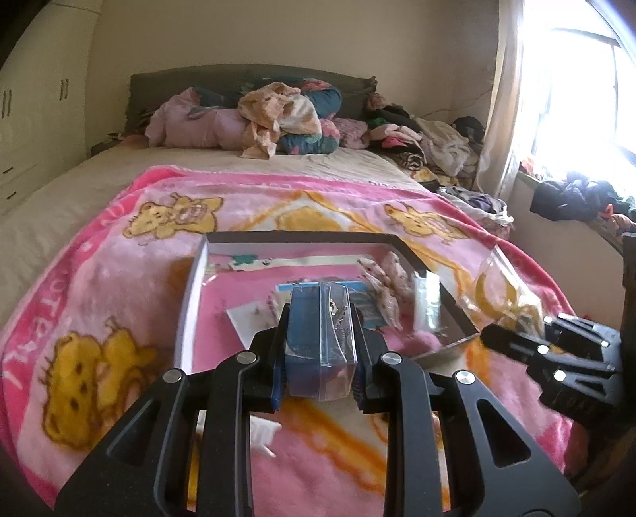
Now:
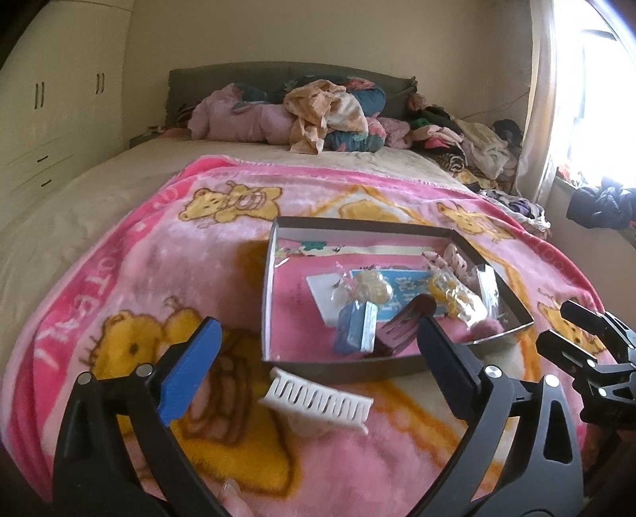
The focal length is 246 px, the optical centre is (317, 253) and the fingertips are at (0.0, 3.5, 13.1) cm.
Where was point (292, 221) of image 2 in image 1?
[222, 236]
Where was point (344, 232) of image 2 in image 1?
[276, 244]
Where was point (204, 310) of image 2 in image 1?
[136, 329]
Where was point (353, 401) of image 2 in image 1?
[258, 424]
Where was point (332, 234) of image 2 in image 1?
[263, 246]
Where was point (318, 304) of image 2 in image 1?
[242, 322]
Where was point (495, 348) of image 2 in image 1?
[434, 362]
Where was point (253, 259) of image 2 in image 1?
[182, 278]
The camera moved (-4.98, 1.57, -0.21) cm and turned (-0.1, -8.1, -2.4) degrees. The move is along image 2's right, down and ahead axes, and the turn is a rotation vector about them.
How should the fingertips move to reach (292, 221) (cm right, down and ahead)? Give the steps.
Match in image 1: (222, 236)
Lens distortion: too large to triangulate
Depth ≈ 34.2 cm
Right of the camera = (x - centre x) * depth / focal length = (292 - 317) * 34.2 / 246 = -3.5 cm
Down from the camera = (y - centre y) * depth / focal length = (221 - 253) * 34.2 / 246 = -4.4 cm
Offset = (right, down, depth) - fingertips = (-3.5, -4.4, 34.2) - (0.0, 3.5, 13.1) = (-3.5, -7.9, 21.1) cm
Between the fingers? no
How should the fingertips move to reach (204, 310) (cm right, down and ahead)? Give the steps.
Match in image 1: (136, 329)
Lens distortion: too large to triangulate
Depth ≈ 22.5 cm
Right of the camera ≈ -11.4 cm
Down from the camera ≈ 5.8 cm
Offset = (right, down, depth) - fingertips = (-11.4, 5.8, 22.5) - (0.0, 3.5, 13.1) = (-11.4, 2.3, 9.4) cm
Between the fingers? no
